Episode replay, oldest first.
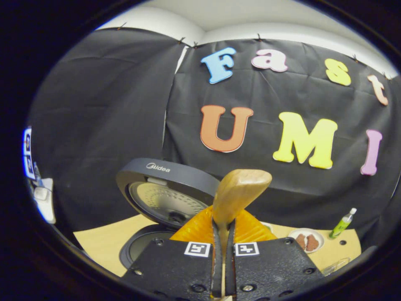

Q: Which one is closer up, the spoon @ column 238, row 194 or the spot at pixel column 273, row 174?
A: Should be the spoon @ column 238, row 194.
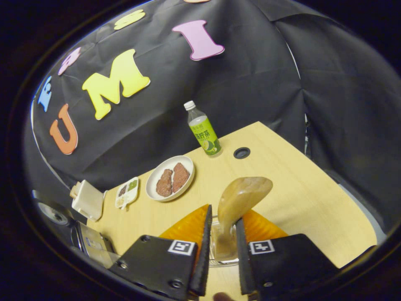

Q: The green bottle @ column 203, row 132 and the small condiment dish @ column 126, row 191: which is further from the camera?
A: The small condiment dish is farther.
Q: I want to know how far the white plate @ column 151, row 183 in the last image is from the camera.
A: 46.0 cm, roughly.
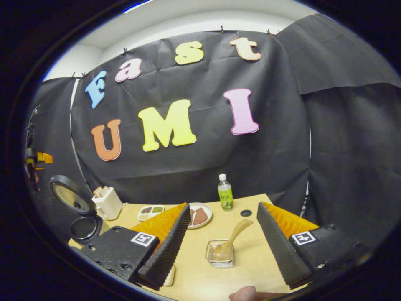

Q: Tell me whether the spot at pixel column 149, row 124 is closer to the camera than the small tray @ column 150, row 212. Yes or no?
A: No
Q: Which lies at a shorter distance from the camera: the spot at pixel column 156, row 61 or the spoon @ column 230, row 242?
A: The spoon @ column 230, row 242 is nearer the lens.
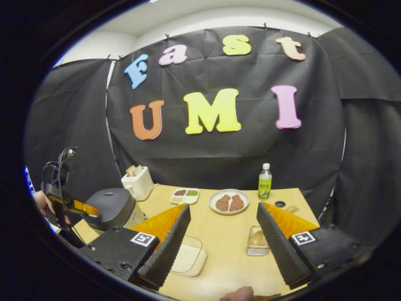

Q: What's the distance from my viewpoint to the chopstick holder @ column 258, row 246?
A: Depth: 26.7 cm.
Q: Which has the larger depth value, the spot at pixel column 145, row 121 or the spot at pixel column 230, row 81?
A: The spot at pixel column 145, row 121 is more distant.
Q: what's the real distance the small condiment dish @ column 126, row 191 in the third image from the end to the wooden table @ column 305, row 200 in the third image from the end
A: I get 63.6 cm.
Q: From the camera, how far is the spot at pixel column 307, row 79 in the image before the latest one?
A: Approximately 53.1 cm.
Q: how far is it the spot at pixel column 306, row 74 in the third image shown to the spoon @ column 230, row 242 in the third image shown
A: About 107.8 cm apart.
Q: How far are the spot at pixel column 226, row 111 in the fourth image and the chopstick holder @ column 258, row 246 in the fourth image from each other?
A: Roughly 78.5 cm in a straight line.
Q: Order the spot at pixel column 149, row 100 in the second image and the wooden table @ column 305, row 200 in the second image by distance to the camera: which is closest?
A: Looks like the wooden table @ column 305, row 200 in the second image.
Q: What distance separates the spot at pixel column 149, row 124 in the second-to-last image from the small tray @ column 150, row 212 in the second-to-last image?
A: About 60.0 cm, straight-line.
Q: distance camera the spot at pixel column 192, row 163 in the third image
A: The camera is 81.1 cm from the spot at pixel column 192, row 163 in the third image.
